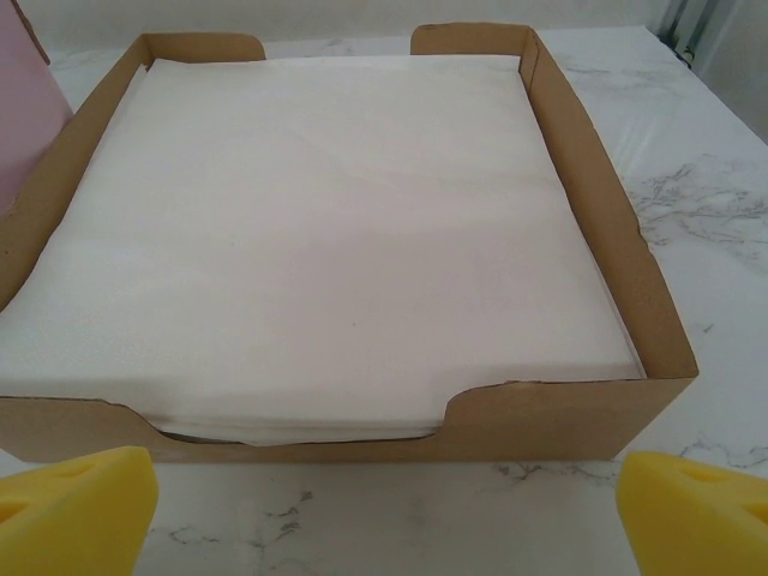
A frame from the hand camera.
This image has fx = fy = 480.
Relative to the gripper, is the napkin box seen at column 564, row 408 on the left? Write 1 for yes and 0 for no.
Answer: 0
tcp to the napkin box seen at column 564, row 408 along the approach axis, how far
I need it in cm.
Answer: 3.4
